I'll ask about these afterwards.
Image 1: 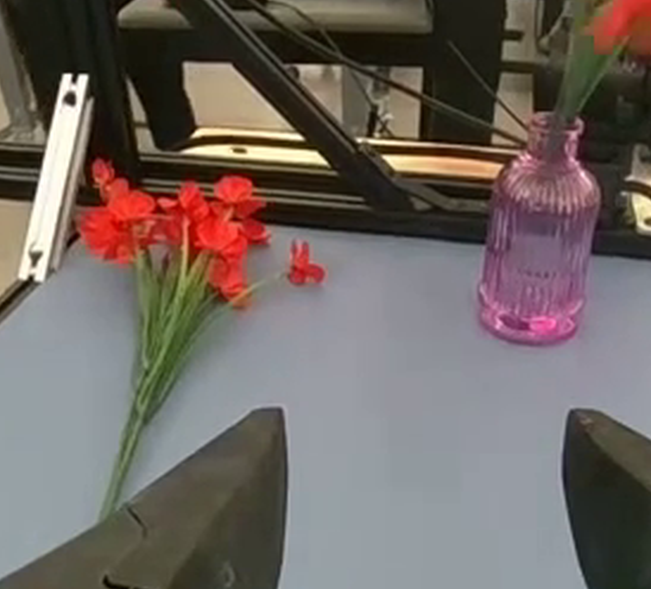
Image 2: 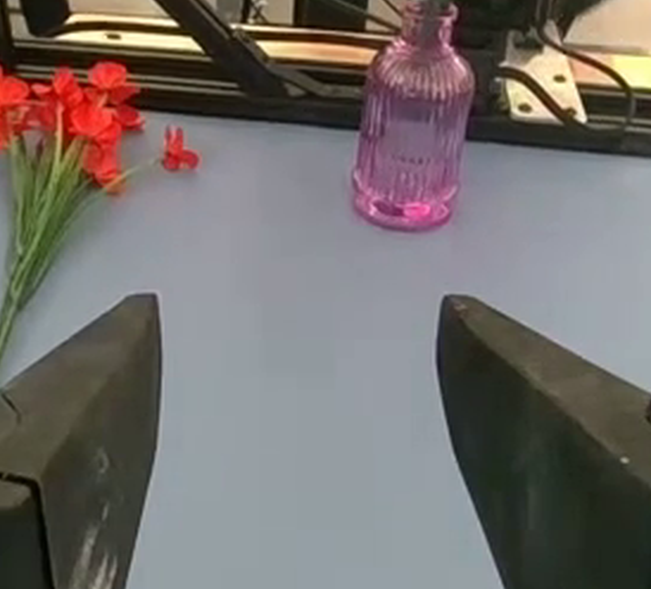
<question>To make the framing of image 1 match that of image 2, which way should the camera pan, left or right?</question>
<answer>Right</answer>
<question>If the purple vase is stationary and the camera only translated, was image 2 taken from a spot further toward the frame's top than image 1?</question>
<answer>No</answer>
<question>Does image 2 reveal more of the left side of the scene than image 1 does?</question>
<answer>No</answer>
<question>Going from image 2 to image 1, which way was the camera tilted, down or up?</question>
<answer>Up</answer>
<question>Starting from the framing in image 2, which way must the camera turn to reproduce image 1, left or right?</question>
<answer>Left</answer>
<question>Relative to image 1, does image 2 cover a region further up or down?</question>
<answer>Down</answer>
